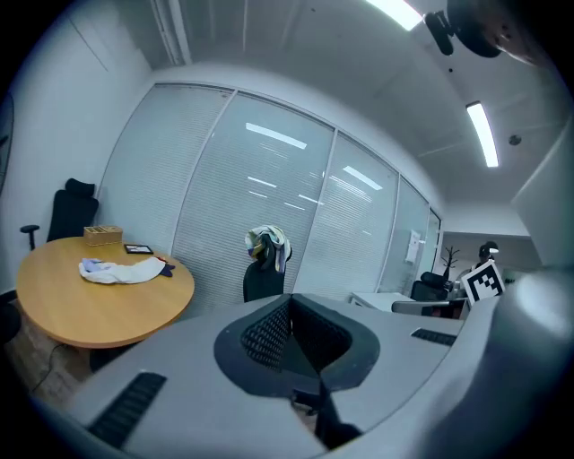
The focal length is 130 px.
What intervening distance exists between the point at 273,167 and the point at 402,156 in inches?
77.06

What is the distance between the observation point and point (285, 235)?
1.10m

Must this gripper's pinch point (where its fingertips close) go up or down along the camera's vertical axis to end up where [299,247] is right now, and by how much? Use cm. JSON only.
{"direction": "down", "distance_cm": 11.1}

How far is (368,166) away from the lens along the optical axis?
4.342 ft

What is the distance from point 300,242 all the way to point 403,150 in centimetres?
215.4

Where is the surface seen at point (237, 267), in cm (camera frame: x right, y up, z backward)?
(-39.7, -30.7, -100.2)

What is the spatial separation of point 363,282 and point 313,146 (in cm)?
151.8

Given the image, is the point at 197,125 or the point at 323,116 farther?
the point at 323,116

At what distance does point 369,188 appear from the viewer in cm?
132.3

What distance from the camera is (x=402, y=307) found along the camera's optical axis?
0.15 metres

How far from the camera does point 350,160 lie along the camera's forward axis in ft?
4.11

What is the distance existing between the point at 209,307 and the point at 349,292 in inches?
53.16

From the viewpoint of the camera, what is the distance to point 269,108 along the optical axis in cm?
102.9

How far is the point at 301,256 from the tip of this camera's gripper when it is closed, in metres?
1.05

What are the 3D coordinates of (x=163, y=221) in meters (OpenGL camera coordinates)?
(-0.966, 0.052, -0.835)

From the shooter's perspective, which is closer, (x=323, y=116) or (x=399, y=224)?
(x=323, y=116)

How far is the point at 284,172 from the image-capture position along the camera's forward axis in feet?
3.56

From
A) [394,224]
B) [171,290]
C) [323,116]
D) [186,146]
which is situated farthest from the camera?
[394,224]

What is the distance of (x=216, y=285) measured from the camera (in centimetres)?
96.0

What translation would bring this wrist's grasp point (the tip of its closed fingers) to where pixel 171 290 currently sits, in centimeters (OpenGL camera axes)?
(-58.4, -25.7, -40.4)

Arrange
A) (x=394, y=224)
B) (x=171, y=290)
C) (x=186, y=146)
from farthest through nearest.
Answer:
(x=394, y=224) > (x=186, y=146) > (x=171, y=290)

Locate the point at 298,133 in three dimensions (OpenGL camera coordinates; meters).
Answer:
(0.096, 0.891, -1.107)

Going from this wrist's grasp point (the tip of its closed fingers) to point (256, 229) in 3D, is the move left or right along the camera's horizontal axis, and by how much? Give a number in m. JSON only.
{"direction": "left", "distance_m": 0.169}

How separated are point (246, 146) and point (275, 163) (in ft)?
0.94

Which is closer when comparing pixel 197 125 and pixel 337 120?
pixel 197 125

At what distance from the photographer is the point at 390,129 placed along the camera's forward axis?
1459 millimetres

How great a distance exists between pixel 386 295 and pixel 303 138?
197.5cm
